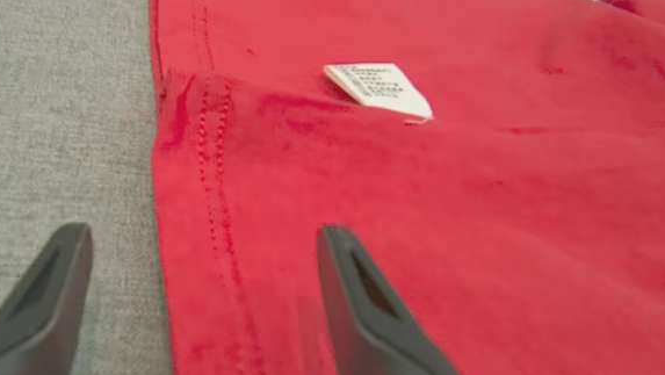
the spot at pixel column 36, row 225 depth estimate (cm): 11.8
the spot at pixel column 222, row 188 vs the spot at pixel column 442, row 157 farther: spot at pixel column 442, row 157
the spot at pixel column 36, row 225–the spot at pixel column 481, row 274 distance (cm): 10.6
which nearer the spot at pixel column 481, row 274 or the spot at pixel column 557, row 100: spot at pixel column 481, row 274
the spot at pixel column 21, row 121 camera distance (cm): 13.8
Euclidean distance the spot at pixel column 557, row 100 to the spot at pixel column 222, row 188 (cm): 13.6
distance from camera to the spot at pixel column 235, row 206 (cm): 13.4
